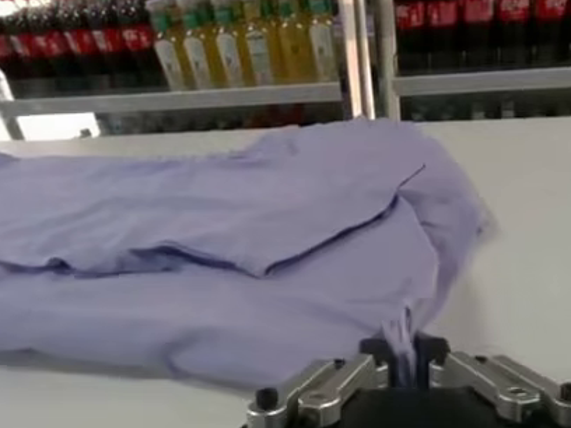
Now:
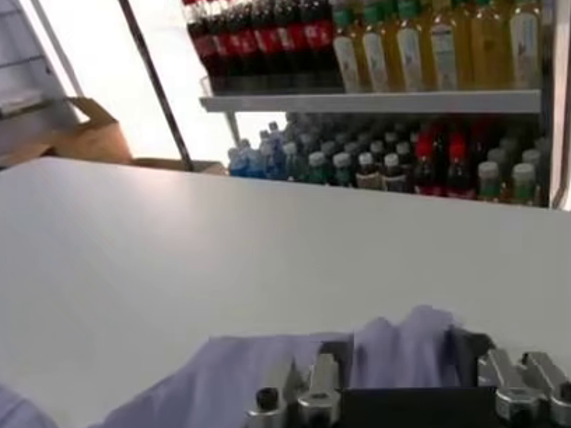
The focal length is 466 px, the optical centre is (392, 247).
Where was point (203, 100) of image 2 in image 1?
[0, 104]
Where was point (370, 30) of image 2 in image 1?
[190, 34]
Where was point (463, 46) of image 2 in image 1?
[275, 49]
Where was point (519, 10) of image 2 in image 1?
[316, 21]
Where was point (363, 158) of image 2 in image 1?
hidden
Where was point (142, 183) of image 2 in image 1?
[7, 148]
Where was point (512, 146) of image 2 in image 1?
hidden
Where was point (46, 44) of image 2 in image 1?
out of view
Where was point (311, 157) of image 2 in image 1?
hidden
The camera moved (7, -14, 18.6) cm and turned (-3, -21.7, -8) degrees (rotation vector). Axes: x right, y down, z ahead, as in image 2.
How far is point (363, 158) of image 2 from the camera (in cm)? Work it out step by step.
Same point in image 1: hidden, so can't triangulate
Depth: about 105.5 cm
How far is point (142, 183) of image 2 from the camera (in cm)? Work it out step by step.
Same point in image 1: (7, 148)
Lens distortion: small
Corrected for the turn = (7, 148) rotated by (3, 21.7, 8) degrees = (253, 111)
Shift in x = 253 - 142 = 111 px
Pixels from centre = 253 - 392 = -139 px
Depth = (focal length * move right - pixels from centre * move ahead) / shift = (466 * 7 - (-139) * 18.6) / 111 = (3262 - (-2585.4)) / 111 = 5847.4 / 111 = 52.7 cm
